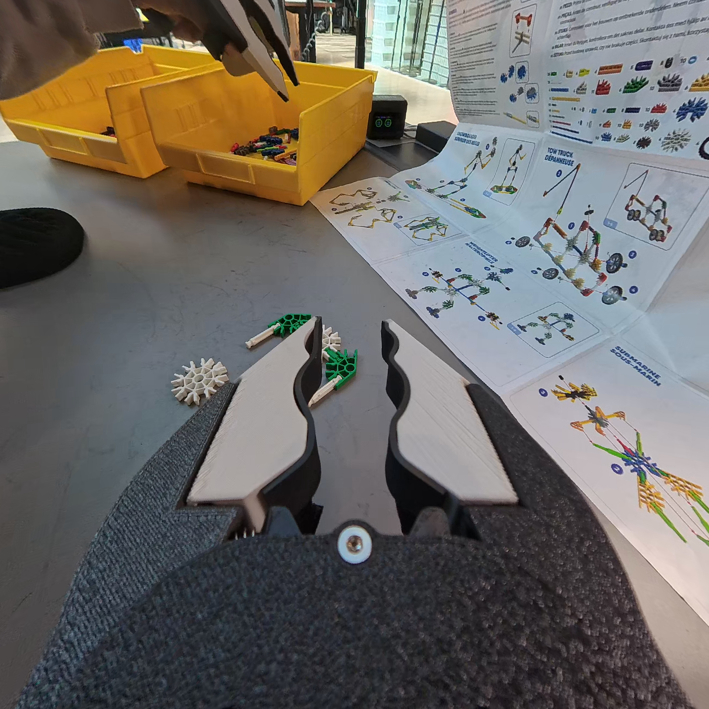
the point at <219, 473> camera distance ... 6.8 cm
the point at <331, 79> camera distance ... 50.2 cm
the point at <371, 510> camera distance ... 17.1 cm
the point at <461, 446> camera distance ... 7.5 cm
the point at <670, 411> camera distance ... 21.9 cm
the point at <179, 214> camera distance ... 37.4 cm
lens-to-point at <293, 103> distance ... 54.2 cm
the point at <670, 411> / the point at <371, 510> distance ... 23.3 cm
